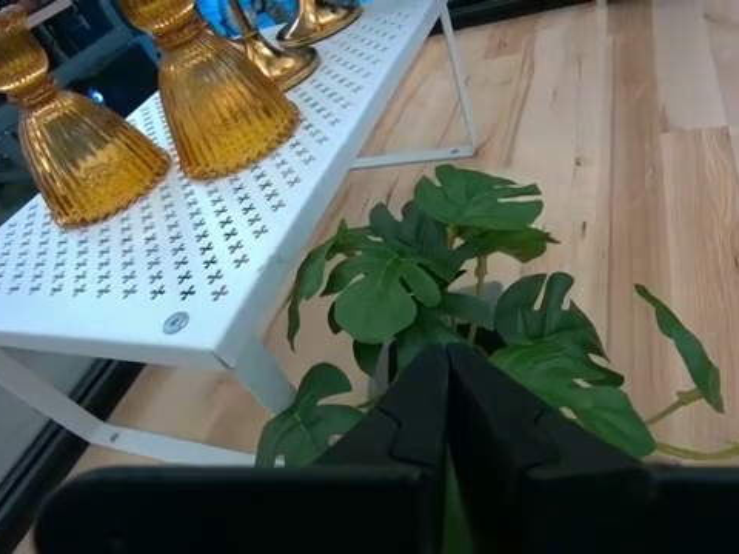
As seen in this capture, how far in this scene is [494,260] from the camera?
344mm

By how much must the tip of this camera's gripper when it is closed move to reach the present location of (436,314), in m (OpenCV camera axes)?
(0.006, -0.007, 0.064)

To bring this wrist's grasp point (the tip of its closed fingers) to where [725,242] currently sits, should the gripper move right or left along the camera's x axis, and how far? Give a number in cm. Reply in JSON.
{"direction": "right", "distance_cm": 19.6}

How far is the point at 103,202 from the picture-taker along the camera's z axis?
0.257 metres

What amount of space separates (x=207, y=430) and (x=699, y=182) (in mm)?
372

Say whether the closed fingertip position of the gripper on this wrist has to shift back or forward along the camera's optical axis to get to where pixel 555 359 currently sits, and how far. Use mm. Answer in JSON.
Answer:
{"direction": "forward", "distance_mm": 54}

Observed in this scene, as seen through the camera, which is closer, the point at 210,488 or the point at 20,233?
the point at 210,488

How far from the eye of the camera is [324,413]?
6.79 inches

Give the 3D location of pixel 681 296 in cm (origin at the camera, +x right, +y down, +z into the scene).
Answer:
(17.8, 1.1, 27.2)

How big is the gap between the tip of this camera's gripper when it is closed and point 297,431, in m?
0.089

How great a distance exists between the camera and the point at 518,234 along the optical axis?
190mm

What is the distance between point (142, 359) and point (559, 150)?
0.353 metres

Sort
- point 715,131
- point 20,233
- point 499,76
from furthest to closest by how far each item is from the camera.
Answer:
1. point 499,76
2. point 715,131
3. point 20,233

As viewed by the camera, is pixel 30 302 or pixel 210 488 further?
pixel 30 302

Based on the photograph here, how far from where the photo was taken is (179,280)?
198mm

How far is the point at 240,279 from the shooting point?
184 mm

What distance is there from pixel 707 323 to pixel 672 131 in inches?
7.42

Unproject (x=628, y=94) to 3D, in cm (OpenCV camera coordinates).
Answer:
(22.9, -16.1, 42.5)

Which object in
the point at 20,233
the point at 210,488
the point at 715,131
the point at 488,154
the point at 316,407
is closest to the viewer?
the point at 210,488

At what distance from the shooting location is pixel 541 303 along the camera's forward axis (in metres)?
0.195

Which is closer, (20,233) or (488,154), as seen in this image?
(20,233)

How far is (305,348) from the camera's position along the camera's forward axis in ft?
1.214

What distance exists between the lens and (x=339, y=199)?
0.472m

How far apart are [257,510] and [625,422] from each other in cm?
13.7

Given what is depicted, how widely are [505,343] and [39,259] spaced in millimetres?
230

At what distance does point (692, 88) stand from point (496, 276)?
25.1 centimetres

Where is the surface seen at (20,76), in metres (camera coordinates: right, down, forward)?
(-0.156, -0.090, 0.233)
